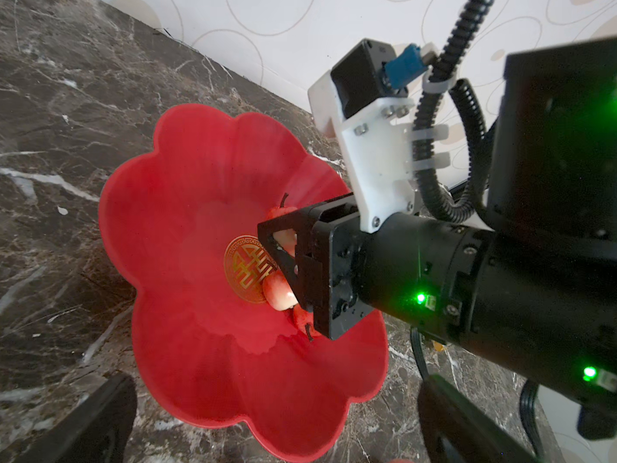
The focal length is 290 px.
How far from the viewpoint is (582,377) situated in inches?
4.51

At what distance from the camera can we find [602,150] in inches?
3.68

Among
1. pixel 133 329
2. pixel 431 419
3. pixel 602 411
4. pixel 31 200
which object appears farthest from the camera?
pixel 31 200

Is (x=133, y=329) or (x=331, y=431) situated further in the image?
(x=331, y=431)

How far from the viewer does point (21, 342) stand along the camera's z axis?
13.9cm

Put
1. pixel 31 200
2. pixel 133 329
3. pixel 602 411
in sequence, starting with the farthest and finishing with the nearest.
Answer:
pixel 31 200
pixel 133 329
pixel 602 411

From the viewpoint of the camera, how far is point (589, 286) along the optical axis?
11.3 centimetres

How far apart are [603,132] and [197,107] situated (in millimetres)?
223

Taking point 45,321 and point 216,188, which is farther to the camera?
point 216,188

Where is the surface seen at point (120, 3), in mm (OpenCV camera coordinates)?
(-196, -223, 278)

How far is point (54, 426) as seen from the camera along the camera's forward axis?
137 millimetres

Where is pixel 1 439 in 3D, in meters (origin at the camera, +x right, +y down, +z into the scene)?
(-0.145, 0.092, 0.123)

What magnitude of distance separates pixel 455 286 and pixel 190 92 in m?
0.292

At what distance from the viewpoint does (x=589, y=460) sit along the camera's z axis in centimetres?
59.0

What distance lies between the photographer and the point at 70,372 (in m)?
0.149

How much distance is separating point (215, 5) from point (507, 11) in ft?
1.238

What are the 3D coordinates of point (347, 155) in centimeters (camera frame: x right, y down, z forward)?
(2.0, -4.0, 16.6)

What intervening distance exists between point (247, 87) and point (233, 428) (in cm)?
34.4

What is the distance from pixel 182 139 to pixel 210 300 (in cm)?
11.7

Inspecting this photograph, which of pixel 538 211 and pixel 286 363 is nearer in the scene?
pixel 538 211

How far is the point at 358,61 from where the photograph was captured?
0.154 meters

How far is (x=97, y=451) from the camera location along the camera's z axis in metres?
0.072

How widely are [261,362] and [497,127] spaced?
201 mm
